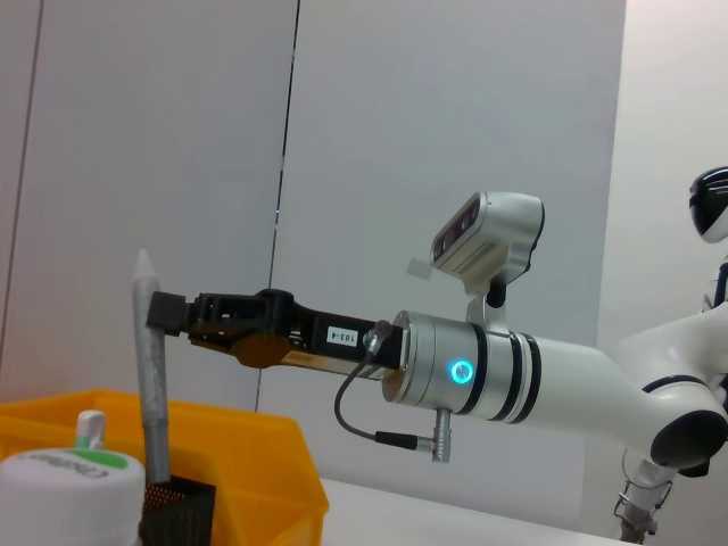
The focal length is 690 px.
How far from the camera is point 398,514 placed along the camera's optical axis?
710mm

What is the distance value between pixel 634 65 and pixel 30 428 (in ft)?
8.137

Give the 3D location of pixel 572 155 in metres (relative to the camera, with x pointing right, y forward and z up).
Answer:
(0.240, 0.775, 0.135)

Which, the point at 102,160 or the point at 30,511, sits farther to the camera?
the point at 102,160

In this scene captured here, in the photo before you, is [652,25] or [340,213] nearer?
[340,213]

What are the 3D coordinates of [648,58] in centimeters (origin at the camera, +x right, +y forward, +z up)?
(102.0, 244.3, 76.1)

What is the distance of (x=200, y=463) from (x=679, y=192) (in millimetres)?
2337

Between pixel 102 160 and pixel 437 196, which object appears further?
pixel 437 196

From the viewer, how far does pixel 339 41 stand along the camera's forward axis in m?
0.875

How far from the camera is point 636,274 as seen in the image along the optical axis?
2410 millimetres

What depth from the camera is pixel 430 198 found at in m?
0.819

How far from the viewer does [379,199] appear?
2.752 ft

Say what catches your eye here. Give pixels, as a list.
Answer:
- slim grey art knife (148, 375)

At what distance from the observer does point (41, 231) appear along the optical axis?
0.545m

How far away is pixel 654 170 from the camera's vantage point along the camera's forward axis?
2406 millimetres

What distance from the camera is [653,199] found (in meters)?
2.404

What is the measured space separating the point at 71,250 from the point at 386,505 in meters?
0.409

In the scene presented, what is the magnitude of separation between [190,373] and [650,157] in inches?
83.38
